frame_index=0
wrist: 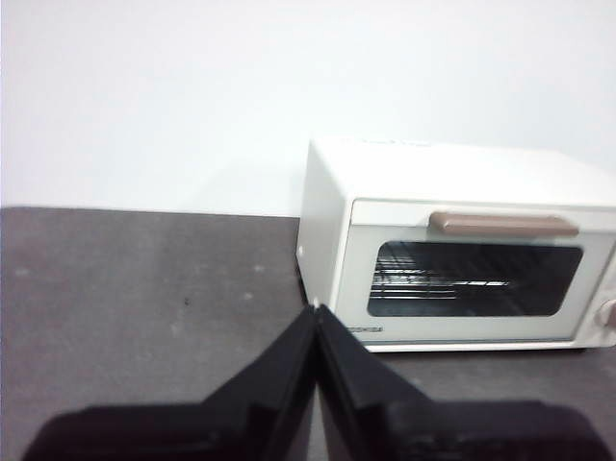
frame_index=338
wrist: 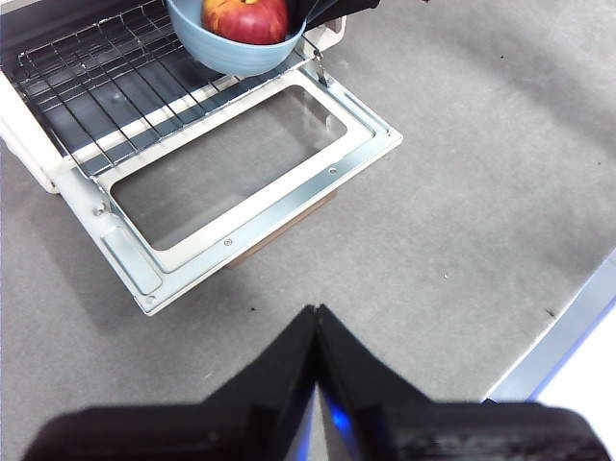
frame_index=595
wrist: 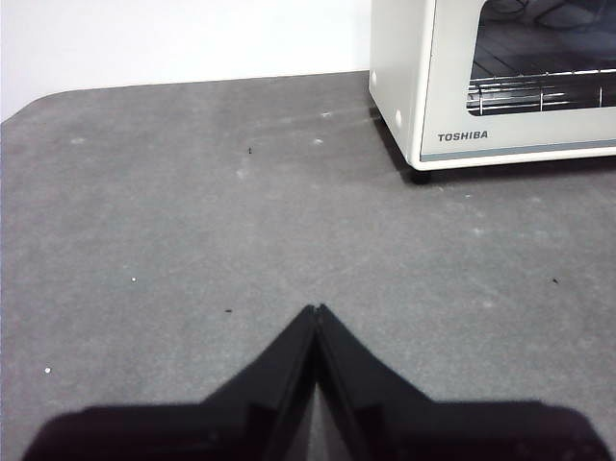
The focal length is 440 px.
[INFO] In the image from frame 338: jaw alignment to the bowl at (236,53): 7 cm to the left / 8 cm up.
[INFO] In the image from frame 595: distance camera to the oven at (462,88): 33 cm.
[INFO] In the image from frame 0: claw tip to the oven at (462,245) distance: 33 cm.
